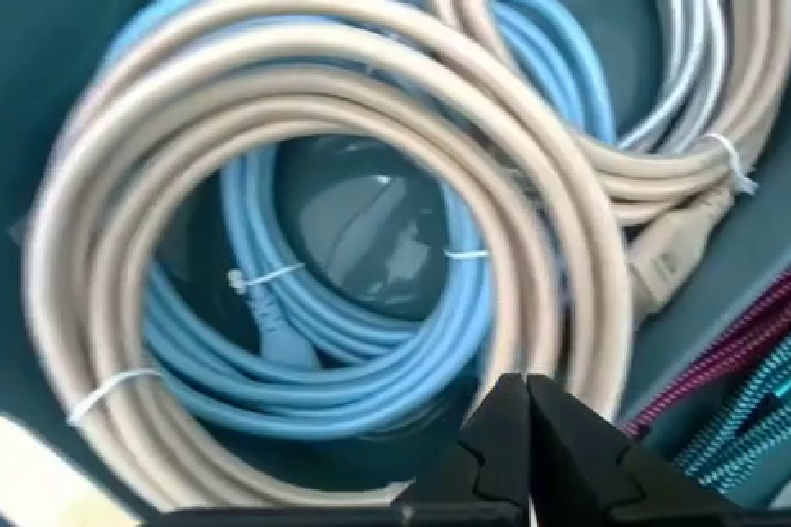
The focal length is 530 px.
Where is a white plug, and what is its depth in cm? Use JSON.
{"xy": [667, 251], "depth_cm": 14.9}
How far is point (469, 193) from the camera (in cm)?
12.3
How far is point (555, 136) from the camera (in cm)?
11.3
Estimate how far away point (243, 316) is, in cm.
17.4
